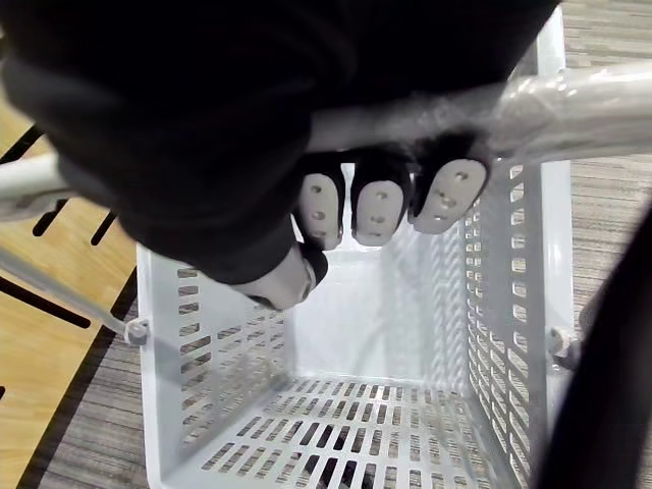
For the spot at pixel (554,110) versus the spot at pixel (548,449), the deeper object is the spot at pixel (548,449).
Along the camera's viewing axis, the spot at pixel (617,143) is 6.6 cm out.
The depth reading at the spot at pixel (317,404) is 30.7 cm.
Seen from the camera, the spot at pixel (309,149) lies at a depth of 7.3 cm.
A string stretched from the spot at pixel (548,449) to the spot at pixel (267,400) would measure 24.0 cm.
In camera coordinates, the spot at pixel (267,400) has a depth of 31.6 cm.
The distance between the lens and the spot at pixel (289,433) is 26.5 cm.
